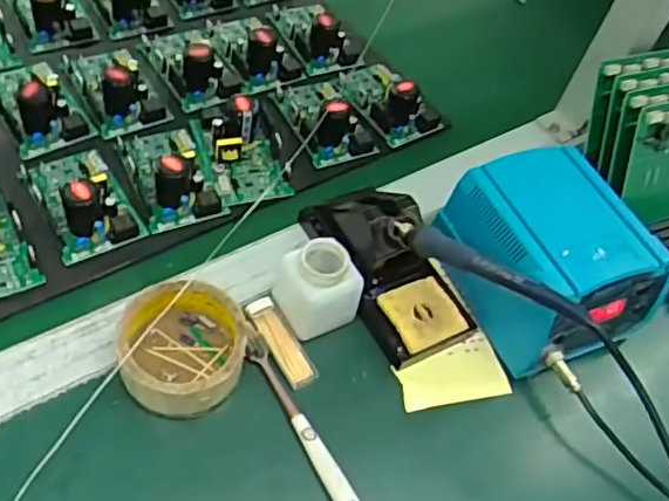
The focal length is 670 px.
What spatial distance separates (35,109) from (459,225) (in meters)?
0.377

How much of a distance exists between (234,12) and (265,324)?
1.388 ft

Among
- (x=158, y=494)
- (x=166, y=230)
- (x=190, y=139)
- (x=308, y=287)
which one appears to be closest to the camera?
(x=158, y=494)

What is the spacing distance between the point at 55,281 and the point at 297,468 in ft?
0.782

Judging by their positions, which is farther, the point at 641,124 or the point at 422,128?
the point at 422,128

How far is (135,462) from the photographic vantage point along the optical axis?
0.433 metres

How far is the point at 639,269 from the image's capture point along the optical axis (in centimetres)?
50.8

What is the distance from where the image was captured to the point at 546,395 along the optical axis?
0.534 metres

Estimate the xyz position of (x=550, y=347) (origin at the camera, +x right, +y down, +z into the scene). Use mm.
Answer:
(163, 73, 515)

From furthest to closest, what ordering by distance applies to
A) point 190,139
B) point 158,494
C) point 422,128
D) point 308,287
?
point 422,128, point 190,139, point 308,287, point 158,494

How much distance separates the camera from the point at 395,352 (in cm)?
51.6

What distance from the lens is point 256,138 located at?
64.9cm

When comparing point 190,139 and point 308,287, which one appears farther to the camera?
point 190,139

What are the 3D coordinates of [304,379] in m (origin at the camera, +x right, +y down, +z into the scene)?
(-0.022, 0.095, 0.494)

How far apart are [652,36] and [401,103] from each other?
0.250 m

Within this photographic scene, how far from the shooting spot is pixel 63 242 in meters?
0.531

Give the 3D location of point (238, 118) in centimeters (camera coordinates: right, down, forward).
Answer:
(-9.0, -12.3, 62.6)

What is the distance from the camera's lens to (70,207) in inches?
20.42

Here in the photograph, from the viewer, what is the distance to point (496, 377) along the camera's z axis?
53.5 cm

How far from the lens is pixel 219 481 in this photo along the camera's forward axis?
17.19 inches

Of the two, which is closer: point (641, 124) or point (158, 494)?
point (158, 494)

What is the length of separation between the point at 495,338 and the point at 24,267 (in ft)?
1.237

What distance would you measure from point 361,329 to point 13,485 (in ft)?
0.866
